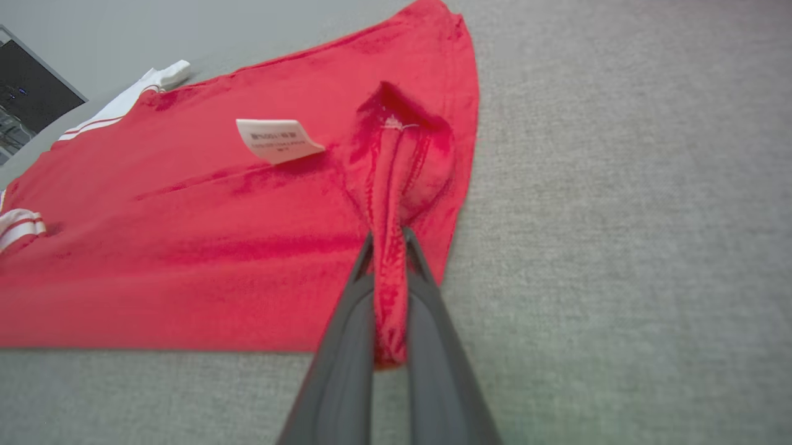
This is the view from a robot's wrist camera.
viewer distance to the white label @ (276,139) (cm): 14.0
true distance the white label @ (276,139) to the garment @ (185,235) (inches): 2.6
